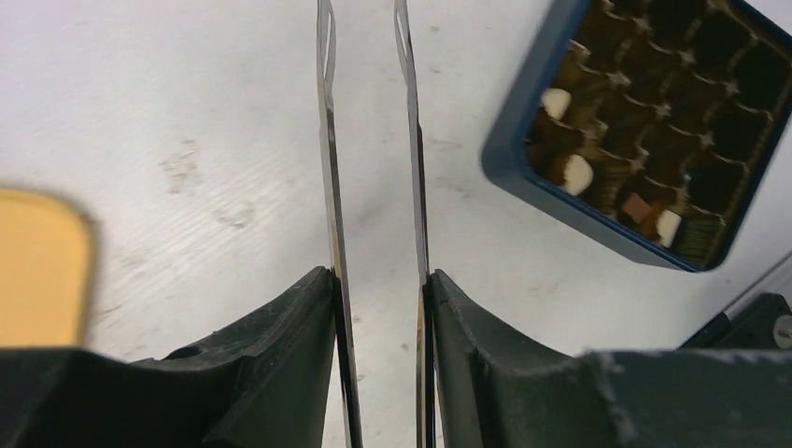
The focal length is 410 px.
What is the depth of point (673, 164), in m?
0.305
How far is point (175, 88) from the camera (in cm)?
26.5
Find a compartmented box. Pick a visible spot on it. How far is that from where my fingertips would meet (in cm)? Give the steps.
Where the fingertips would meet: pixel (379, 275), depth ≈ 14.9 cm
Compartmented box: pixel (639, 128), depth ≈ 28.9 cm
Forward = object depth - fingertip depth = 28.9 - 14.9 = 14.0 cm
Right of the fingertips ≈ 18.2 cm
Down from the fingertips ≈ -9.0 cm
Distance = √(forward² + right² + down²) = √(14.0² + 18.2² + (-9.0)²) = 24.7 cm
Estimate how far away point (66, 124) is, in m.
0.253
